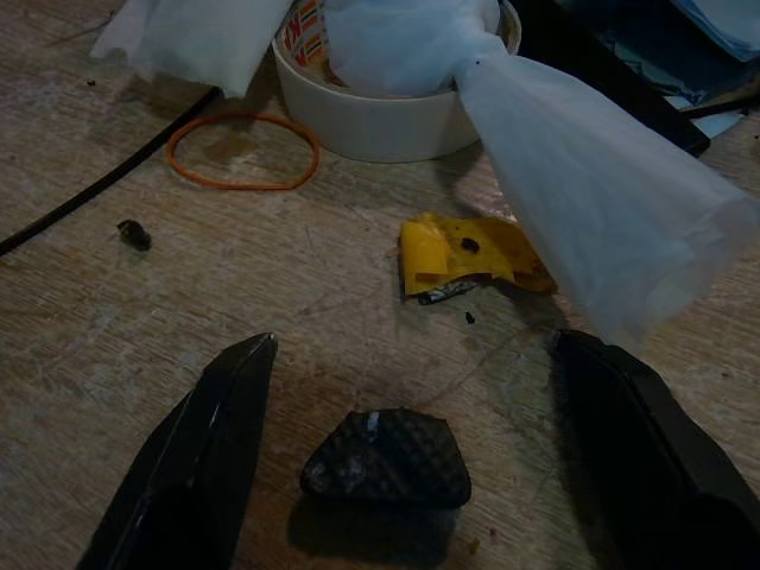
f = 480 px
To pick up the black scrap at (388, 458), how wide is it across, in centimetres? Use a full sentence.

The span of the black scrap at (388, 458) from edge to edge is 1.8 cm.

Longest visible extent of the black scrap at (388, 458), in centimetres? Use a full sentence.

Measured along its longest side, the black scrap at (388, 458) is about 2.9 cm.

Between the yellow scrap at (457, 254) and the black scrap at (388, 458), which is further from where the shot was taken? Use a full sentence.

When the black scrap at (388, 458) and the yellow scrap at (457, 254) are compared by camera distance, the farther is the yellow scrap.

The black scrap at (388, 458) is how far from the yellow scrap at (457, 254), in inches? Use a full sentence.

Between the yellow scrap at (457, 254) and the black scrap at (388, 458), the distance is 2.1 in.

